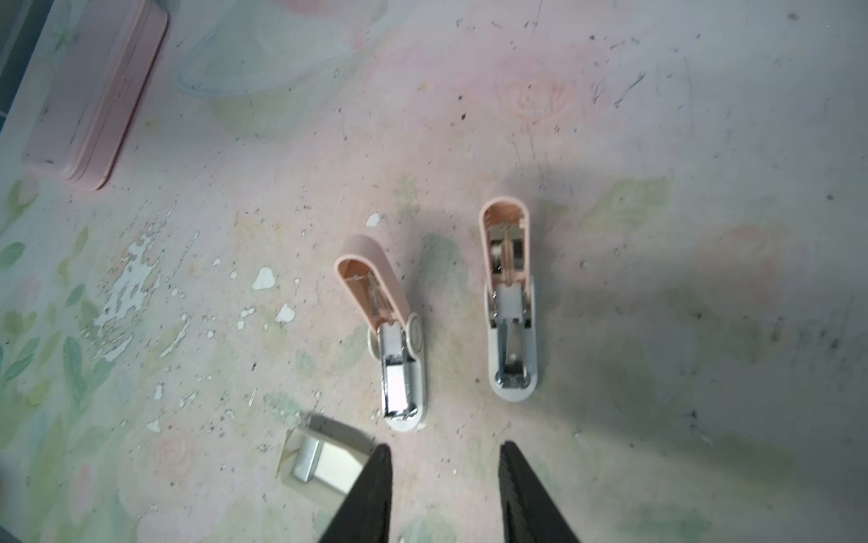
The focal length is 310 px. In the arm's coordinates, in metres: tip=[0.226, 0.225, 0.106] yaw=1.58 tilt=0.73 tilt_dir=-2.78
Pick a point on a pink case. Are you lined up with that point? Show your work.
Pink case: at (77, 136)
Where the gripper would land if it went straight down: (485, 407)
Gap right in the picture ~ -0.382 m
Gap up in the picture ~ 0.227 m
Picture right, in the arm's axes = (cos(yaw), sin(yaw)) = (cos(1.58), sin(1.58)) = (-0.009, 1.000)
Picture up, in the arm's axes = (-sin(yaw), cos(yaw)) = (-1.000, -0.009)
Move = gap right * picture right + gap up * picture up = -0.382 * (-0.009, 1.000) + 0.227 * (-1.000, -0.009) = (-0.224, -0.384) m
Goal = tip + move = (0.226, 0.225) + (-0.224, -0.384) = (0.002, -0.159) m
Length of the move = sqrt((-0.224)**2 + (-0.384)**2) = 0.445 m
Lined up (within 0.02 m)? 0.445 >= 0.02, so no
